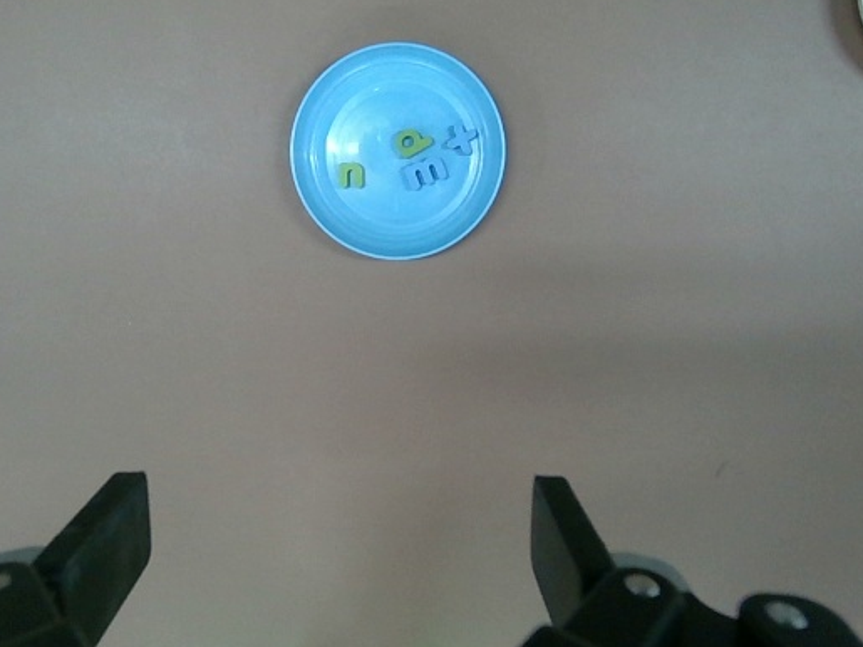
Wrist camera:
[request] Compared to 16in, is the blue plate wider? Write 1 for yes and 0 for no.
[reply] 0
